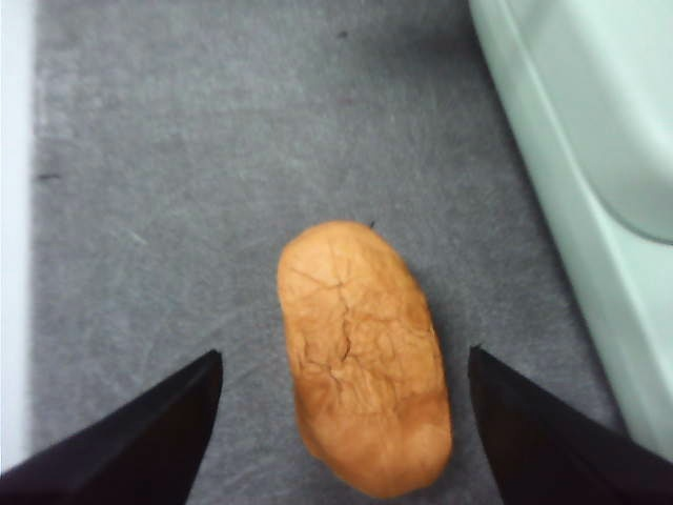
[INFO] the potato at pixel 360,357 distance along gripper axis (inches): 0.7
